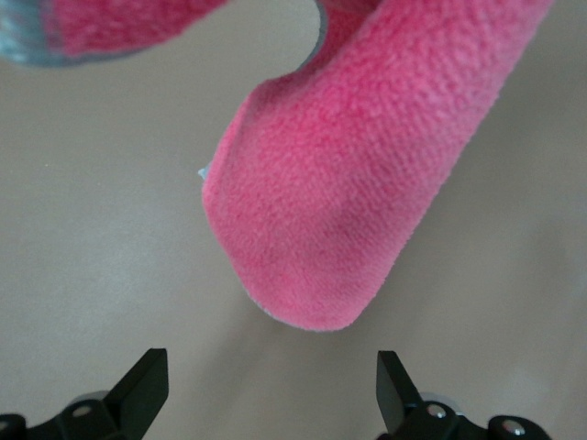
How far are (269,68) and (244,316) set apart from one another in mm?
282

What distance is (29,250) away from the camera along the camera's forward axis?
327mm

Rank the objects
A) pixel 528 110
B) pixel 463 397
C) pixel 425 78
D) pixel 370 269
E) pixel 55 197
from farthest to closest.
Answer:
1. pixel 528 110
2. pixel 463 397
3. pixel 55 197
4. pixel 370 269
5. pixel 425 78

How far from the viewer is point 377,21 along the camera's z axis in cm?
7.6

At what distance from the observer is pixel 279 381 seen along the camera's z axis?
0.365m

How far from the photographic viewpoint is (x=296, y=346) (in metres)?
0.375

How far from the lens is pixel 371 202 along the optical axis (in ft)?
0.328

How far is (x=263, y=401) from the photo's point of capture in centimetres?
35.8

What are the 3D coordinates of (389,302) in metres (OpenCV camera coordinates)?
(0.107, 0.091, 0.408)

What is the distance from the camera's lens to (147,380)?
131 mm

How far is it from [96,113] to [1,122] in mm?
83

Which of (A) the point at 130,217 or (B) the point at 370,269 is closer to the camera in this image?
(B) the point at 370,269

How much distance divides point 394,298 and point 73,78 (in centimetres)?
41.7

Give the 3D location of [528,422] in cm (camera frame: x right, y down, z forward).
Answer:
(6.4, 5.4, 9.7)

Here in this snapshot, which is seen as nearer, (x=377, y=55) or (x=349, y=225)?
(x=377, y=55)

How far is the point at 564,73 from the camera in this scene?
526 millimetres

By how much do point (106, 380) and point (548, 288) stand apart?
531 millimetres

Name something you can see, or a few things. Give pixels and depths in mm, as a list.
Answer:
- towel [348, 182]: 98 mm
